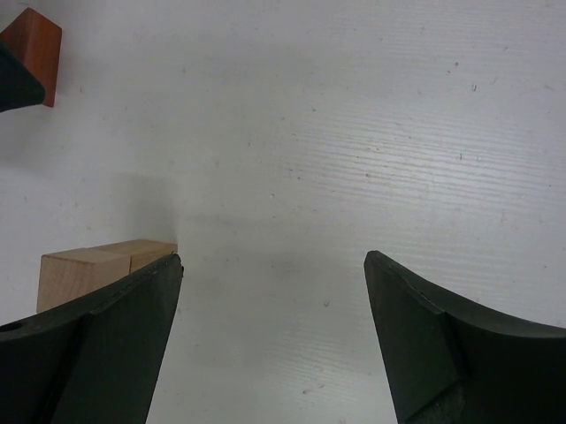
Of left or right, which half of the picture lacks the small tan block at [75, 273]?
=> right
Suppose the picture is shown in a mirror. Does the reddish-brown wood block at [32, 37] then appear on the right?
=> yes
